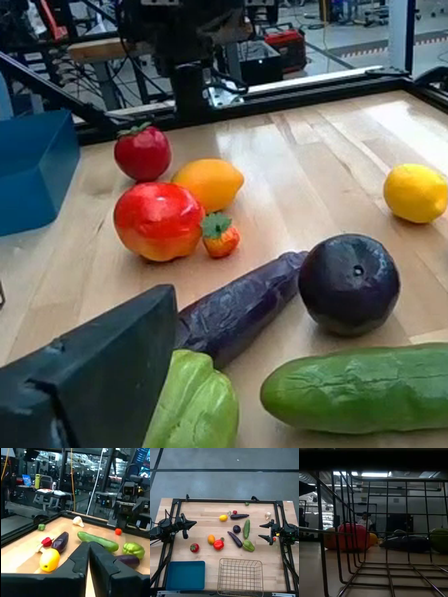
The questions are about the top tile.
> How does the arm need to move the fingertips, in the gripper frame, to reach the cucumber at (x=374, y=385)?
right 41 mm, down 94 mm and forward 84 mm
